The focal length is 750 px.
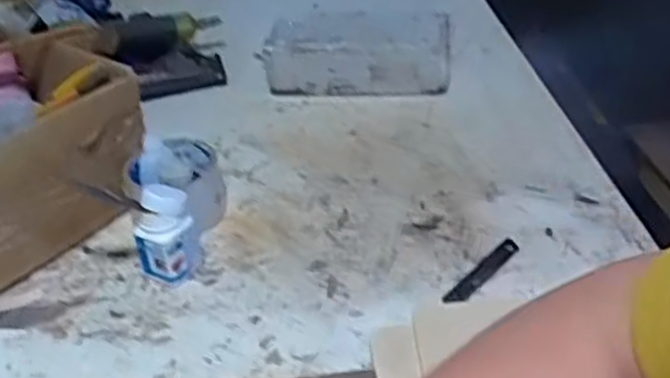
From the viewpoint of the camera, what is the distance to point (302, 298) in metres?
0.61

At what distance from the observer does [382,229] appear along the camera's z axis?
2.218 feet

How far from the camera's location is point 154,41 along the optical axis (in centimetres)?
99.8

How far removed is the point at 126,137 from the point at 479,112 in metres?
0.38

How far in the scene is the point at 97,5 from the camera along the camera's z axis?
110.7cm

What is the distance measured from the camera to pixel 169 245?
0.61m

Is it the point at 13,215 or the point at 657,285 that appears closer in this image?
the point at 657,285

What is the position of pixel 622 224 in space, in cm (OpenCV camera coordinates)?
(24.5, 3.0, 64.5)

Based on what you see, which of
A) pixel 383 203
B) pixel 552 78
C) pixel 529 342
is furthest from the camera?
pixel 552 78

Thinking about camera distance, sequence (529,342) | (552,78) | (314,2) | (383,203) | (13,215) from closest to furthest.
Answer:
1. (529,342)
2. (13,215)
3. (383,203)
4. (314,2)
5. (552,78)

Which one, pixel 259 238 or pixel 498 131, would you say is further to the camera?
pixel 498 131

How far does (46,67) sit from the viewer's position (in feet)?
2.54

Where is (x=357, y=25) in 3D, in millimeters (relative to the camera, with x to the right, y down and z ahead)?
(27, -200, 927)

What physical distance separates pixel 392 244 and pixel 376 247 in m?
0.01

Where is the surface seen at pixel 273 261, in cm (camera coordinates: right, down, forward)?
(-5.3, 6.2, 65.0)

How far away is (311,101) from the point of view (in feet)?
2.91

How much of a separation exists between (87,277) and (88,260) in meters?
0.02

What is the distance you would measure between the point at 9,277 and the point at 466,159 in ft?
1.44

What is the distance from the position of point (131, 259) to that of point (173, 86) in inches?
12.71

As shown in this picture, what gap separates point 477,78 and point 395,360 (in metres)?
0.46

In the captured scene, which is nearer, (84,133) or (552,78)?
(84,133)

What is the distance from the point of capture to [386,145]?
78.5 cm

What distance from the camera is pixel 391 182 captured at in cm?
74.0
